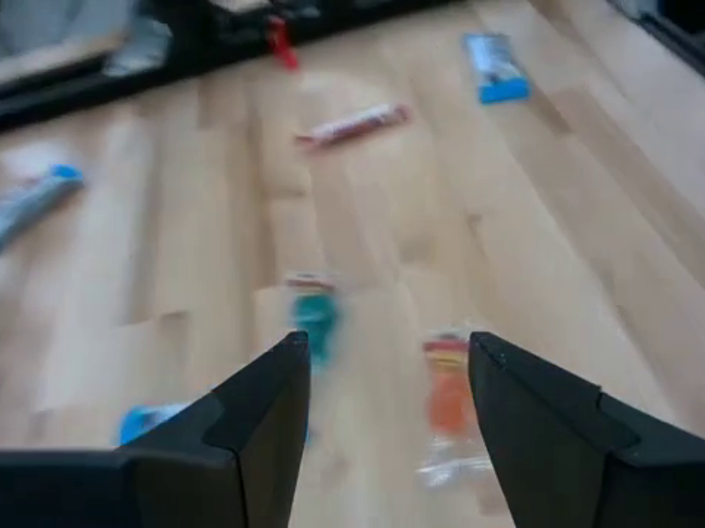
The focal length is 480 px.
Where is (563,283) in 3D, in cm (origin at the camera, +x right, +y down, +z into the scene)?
(10.8, 1.0, 24.5)

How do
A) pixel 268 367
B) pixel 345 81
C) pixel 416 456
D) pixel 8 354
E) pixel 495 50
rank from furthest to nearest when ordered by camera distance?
pixel 345 81 > pixel 495 50 > pixel 8 354 > pixel 416 456 > pixel 268 367

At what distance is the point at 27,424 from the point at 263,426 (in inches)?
10.19

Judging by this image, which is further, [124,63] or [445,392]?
[124,63]

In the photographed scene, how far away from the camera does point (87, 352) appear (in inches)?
10.95

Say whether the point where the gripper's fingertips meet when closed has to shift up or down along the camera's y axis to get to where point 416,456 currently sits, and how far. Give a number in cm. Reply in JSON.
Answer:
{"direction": "down", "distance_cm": 6.4}

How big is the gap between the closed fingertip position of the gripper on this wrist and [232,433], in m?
0.054

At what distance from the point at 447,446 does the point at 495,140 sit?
0.208 metres

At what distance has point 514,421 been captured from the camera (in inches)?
3.24

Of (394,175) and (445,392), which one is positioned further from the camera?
(394,175)

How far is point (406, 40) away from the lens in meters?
0.427

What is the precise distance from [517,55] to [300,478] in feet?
1.142

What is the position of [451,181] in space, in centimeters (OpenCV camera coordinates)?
(6.4, -5.3, 30.7)

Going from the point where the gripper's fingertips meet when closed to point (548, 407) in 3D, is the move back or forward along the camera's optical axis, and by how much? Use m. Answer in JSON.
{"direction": "back", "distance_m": 0.038}

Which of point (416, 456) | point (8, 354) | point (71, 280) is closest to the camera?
point (416, 456)

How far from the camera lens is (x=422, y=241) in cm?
28.0

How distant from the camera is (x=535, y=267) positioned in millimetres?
254

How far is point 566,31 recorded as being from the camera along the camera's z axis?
38.7 cm

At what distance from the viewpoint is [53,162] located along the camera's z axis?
41.6 centimetres

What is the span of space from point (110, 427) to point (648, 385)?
0.850ft

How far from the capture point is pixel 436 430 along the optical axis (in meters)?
0.211

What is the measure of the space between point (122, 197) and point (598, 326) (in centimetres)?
33.5

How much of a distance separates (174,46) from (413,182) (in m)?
0.292

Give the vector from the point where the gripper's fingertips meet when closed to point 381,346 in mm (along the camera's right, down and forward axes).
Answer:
(6, 22, 134)

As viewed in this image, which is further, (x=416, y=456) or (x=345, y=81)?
(x=345, y=81)

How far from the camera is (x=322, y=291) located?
265 millimetres

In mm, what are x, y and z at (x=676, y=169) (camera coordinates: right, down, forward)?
(188, -55, 276)
